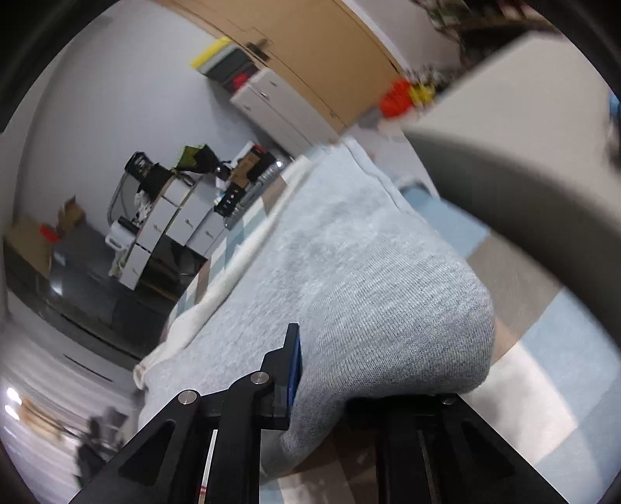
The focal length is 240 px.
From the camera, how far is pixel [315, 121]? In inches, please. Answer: 45.5 inches.
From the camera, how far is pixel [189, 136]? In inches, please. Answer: 53.1 inches.
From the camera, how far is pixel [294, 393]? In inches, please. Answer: 3.0 inches.
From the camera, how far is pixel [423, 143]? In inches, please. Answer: 6.5 inches.
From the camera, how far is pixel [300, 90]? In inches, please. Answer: 53.8 inches.
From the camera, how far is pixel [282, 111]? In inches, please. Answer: 42.7 inches.
